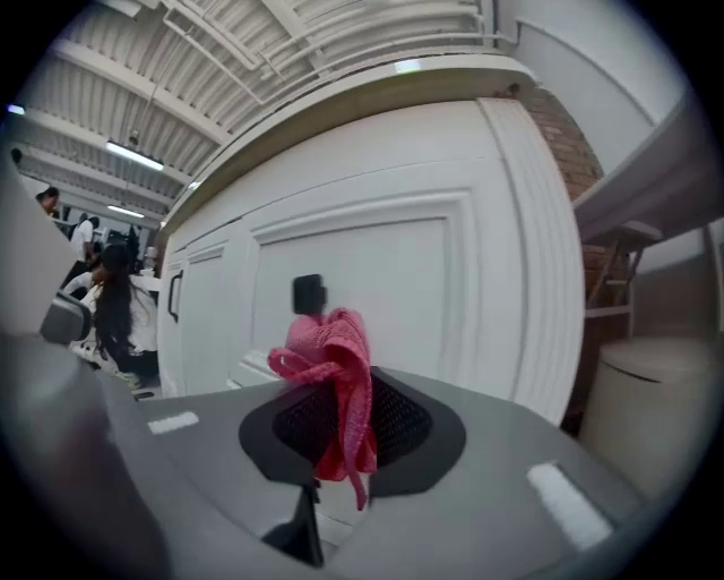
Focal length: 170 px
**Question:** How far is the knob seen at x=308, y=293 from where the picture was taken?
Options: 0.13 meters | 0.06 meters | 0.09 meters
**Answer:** 0.13 meters

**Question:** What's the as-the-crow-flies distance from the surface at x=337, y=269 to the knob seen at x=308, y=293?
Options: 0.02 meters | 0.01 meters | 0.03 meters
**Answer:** 0.03 meters

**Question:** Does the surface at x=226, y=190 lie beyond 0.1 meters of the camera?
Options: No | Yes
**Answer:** Yes

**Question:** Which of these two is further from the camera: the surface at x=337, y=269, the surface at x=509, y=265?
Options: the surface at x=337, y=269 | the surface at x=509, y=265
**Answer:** the surface at x=337, y=269

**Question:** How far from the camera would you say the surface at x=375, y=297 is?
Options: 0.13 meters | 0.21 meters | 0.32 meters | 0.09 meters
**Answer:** 0.13 meters

